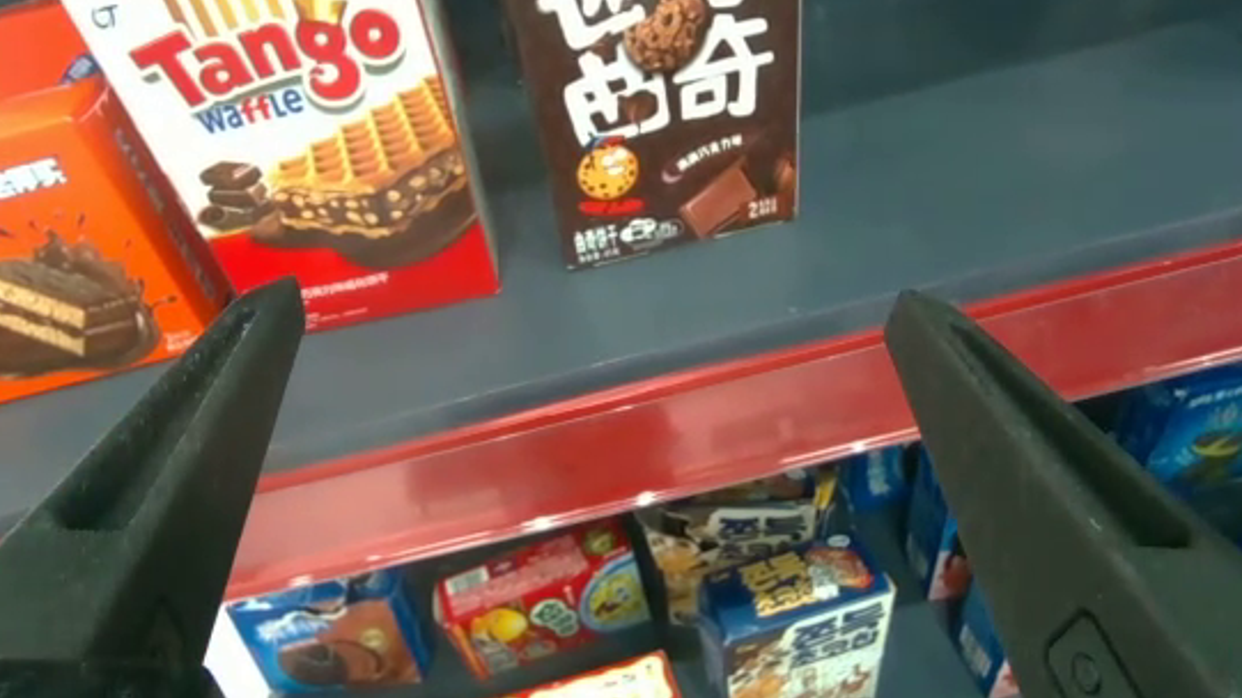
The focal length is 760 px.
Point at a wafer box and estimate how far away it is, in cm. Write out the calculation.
Location: (262, 35)
Opposite edges: (151, 150), (456, 81)
Span in pixels = √((456 - 151)² + (150 - 81)²) = 313 px
Real span ≈ 9.3 cm
Depth = focal length × real span / span in pixels = 760 × 9.3 / 313 = 22.6 cm
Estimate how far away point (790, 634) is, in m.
0.428
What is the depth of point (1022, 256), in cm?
24.2
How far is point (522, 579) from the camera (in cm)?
52.9
